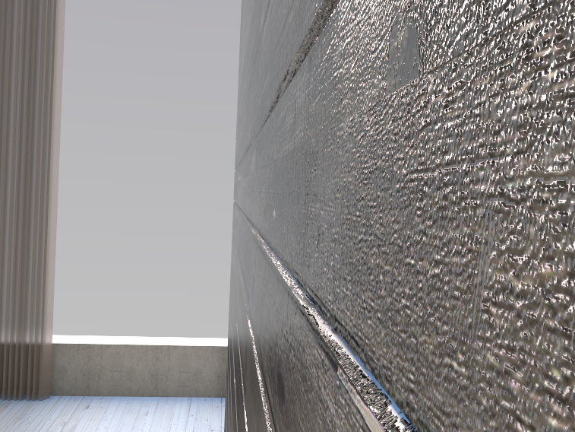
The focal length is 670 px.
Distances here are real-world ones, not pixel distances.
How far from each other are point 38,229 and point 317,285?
3.24 metres

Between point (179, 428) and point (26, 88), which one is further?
point (26, 88)

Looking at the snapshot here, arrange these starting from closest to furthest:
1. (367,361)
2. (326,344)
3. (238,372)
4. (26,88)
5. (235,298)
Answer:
(367,361) < (326,344) < (238,372) < (235,298) < (26,88)

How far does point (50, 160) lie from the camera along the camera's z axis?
128 inches

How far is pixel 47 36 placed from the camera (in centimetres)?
323

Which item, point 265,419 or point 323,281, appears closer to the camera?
point 323,281

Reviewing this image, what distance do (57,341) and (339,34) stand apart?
135 inches

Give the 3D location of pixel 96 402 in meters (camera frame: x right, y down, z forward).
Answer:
(-0.93, 0.90, 3.30)

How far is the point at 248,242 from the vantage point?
40.4 inches

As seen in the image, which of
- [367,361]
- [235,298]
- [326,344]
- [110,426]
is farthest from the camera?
[110,426]

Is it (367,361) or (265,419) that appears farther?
(265,419)

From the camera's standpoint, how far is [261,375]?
609mm

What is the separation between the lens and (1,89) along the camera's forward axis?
10.6ft

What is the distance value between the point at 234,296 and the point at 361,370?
1.77m

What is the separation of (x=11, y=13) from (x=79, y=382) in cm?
183

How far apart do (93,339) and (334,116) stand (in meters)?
3.45

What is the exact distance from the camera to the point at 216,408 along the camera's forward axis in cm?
329

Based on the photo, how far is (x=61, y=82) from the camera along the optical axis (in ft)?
10.8

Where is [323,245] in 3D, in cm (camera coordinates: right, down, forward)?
(1, 1, 27)

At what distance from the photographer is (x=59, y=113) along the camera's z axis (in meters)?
3.29

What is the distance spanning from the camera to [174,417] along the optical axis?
3130mm

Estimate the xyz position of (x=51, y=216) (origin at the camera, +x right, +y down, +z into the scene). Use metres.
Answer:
(-1.15, 0.00, 3.28)

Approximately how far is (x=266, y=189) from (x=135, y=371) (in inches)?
117
